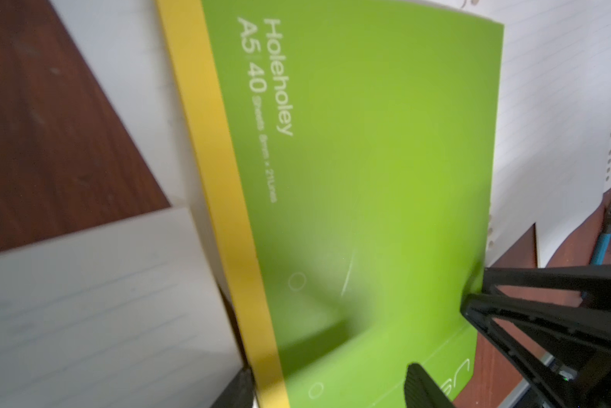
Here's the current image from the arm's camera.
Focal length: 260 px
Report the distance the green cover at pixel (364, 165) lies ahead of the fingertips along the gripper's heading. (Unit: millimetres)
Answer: 37 mm
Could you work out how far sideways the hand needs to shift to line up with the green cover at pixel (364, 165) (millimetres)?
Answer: Right: 11 mm
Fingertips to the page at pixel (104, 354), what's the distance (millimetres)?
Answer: 72 mm
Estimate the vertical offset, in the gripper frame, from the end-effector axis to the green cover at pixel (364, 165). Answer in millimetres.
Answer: Up: 61 mm
